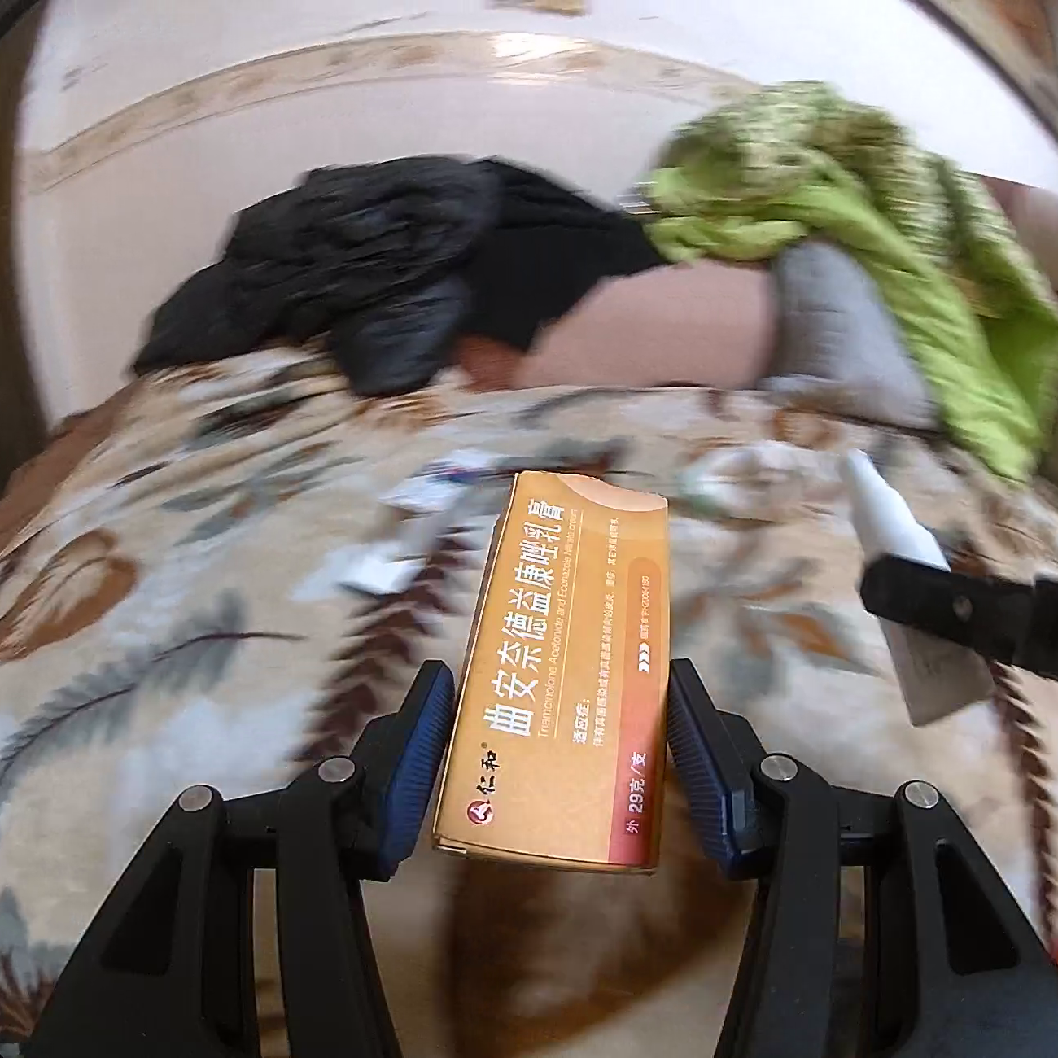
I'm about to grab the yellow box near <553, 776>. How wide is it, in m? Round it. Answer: Probably around 0.05 m.
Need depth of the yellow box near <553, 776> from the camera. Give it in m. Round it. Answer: I'd estimate 0.09 m.
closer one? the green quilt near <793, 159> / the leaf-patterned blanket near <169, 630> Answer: Pretty sure it's the leaf-patterned blanket.
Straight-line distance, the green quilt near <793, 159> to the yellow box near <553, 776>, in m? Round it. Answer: ~0.87 m
